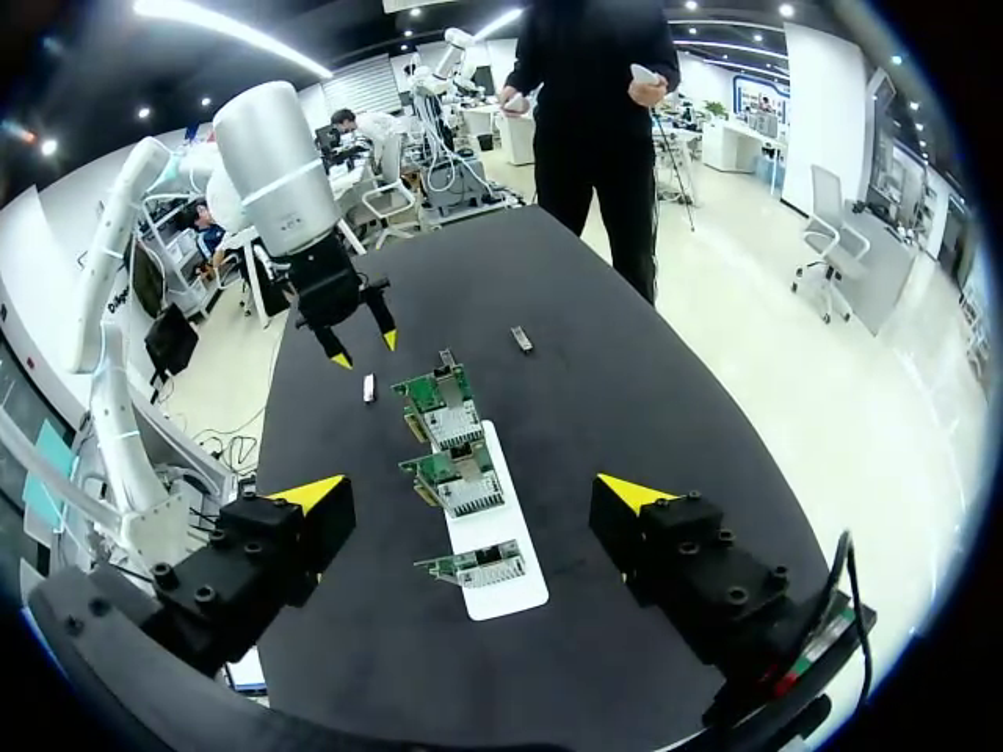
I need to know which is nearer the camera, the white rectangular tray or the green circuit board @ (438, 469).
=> The green circuit board is the nearer one.
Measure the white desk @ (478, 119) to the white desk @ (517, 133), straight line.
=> Estimated: 1411 mm.
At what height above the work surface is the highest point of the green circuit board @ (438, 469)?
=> It reaches 147 mm.
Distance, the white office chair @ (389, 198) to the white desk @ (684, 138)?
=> I'd say 2475 mm.
